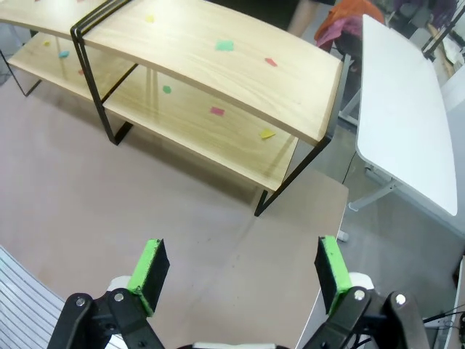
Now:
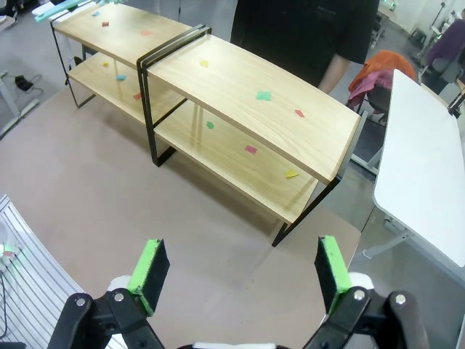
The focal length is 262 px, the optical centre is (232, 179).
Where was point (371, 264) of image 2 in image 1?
[358, 216]
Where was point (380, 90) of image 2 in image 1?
[348, 37]
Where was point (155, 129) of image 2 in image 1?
[104, 104]
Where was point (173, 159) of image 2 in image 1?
[131, 134]
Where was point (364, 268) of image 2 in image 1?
[351, 221]
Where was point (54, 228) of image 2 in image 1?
[19, 235]
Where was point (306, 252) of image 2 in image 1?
[292, 219]
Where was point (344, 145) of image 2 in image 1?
[328, 96]
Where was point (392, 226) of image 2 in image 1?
[375, 175]
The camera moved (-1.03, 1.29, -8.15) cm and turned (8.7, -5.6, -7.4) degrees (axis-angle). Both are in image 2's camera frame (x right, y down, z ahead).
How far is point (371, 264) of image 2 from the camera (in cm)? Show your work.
Same point in image 1: (358, 216)
Lens distortion: too large to triangulate
Depth ~ 153.3 cm
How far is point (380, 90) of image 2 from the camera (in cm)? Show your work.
Same point in image 1: (348, 37)
Lens distortion: too large to triangulate
Depth ~ 186.9 cm
